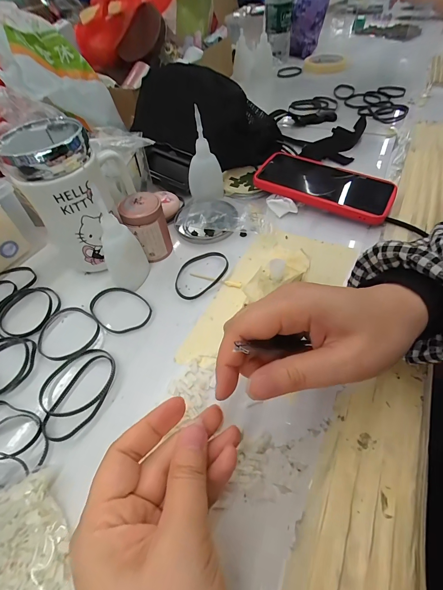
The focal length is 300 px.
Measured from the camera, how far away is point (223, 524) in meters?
0.193

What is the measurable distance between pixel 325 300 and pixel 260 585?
171mm

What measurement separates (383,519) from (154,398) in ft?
0.575

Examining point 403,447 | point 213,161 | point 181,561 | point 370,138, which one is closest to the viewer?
point 181,561

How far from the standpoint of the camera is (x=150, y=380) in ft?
0.850

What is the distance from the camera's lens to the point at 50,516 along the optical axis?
194mm

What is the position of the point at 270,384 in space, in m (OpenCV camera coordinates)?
(0.027, 0.050, 0.168)

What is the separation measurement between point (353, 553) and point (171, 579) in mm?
118

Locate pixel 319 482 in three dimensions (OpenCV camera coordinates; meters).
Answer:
(0.065, 0.125, 0.201)

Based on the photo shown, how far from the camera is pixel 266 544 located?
0.186m

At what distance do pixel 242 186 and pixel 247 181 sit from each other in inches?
0.52

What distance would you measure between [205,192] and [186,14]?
1.505 ft

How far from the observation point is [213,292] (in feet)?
1.033

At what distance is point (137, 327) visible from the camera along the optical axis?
0.293 m

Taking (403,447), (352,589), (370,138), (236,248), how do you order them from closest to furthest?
(352,589) < (403,447) < (236,248) < (370,138)

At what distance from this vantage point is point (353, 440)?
21.7 cm

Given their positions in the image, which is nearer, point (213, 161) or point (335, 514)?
point (335, 514)

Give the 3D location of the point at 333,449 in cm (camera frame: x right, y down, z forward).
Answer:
(7.9, 10.9, 21.3)

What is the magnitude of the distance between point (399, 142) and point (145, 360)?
0.503 metres

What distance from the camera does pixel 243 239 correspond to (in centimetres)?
35.4

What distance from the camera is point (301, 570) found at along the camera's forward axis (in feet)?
0.568

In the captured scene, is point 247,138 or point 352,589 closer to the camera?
point 352,589
